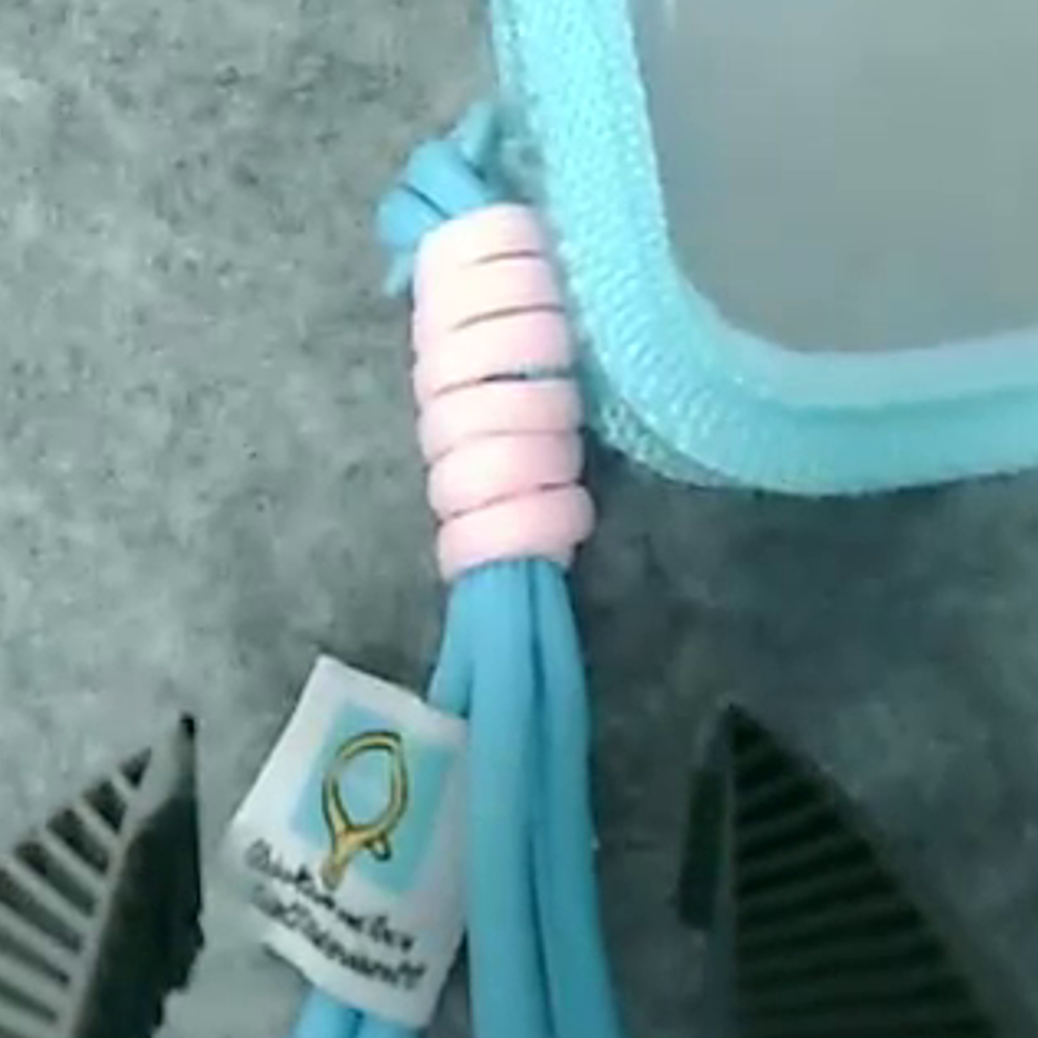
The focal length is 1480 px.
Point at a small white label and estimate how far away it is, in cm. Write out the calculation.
Position in the image: (343, 839)
Opposite edges: (304, 973), (435, 712)
Size in the image = √((435 - 304)² + (973 - 712)²) = 292 px
True size ≈ 2.7 cm
Depth = focal length × true size / size in the image = 1480 × 2.7 / 292 = 13.7 cm
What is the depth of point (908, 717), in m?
0.133
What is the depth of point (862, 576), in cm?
13.6
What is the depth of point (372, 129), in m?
0.159
